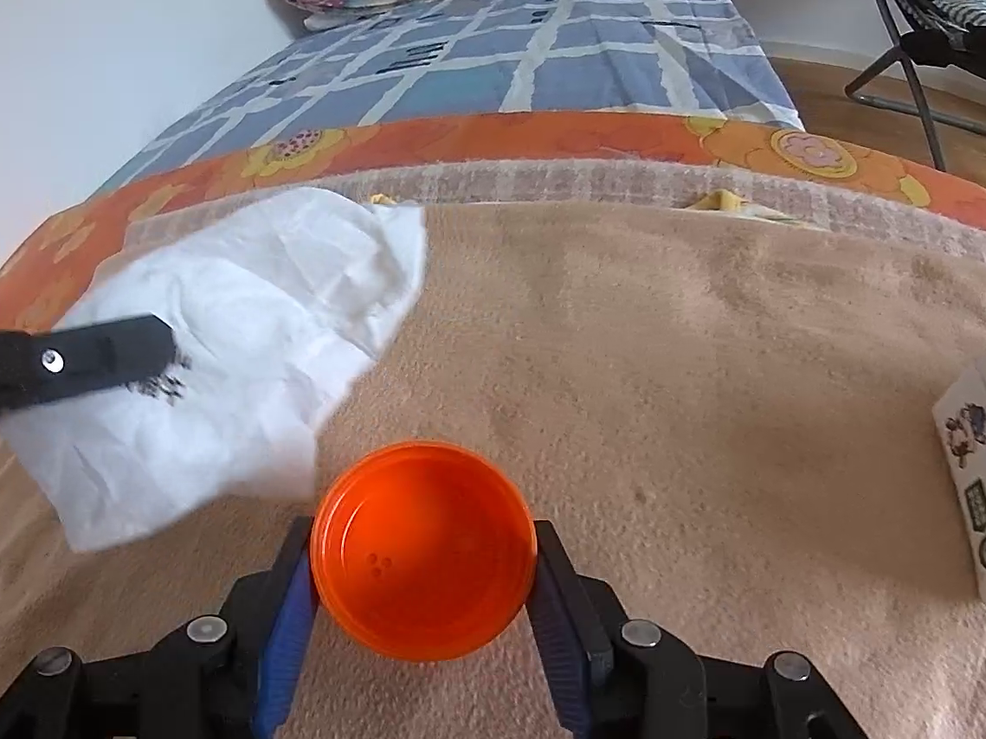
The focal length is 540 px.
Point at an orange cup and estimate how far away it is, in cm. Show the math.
Location: (422, 540)
Opposite edges: (310, 551), (535, 551)
Span in pixels = 535 - 310 = 225 px
True span: about 4.6 cm
Distance from the camera = focal length * true span / span in pixels = 540 * 4.6 / 225 = 11.0 cm
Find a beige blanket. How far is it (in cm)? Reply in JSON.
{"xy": [712, 395], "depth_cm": 14.8}
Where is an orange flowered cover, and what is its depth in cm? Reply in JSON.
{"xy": [43, 279], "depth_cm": 48.0}
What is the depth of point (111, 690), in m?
0.063
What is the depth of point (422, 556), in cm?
10.9
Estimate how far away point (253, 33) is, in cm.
101.0
